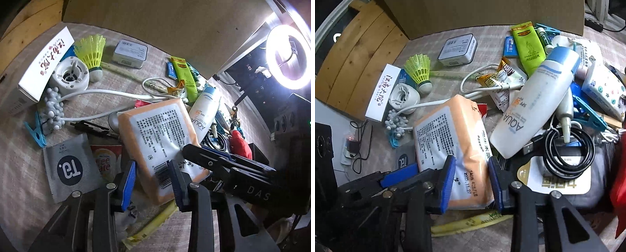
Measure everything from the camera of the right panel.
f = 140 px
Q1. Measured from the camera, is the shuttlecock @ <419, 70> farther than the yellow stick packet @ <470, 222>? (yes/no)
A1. Yes.

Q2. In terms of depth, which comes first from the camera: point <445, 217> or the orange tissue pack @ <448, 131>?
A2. The orange tissue pack @ <448, 131>.

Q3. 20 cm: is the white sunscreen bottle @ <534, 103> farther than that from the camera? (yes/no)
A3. No.

